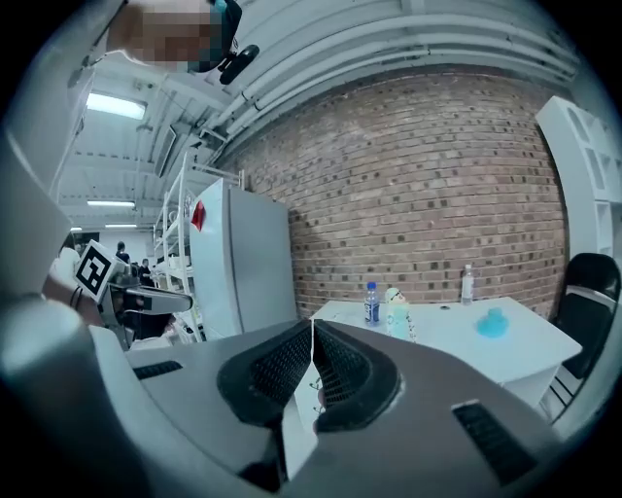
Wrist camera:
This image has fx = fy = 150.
distance from point (289, 275) to point (296, 132) in inches? No need to be exact. 48
Tell me the distance from the viewpoint to point (362, 312). Answer in inches. No need to be exact. 30
At what distance from the camera does point (203, 170) appear in inches? No need to be exact. 41
Has point (293, 160) got more than 20 in of space between it and the camera? yes
Please estimate how far point (202, 188) lies from point (293, 160). Answer in inches. No need to be exact. 39
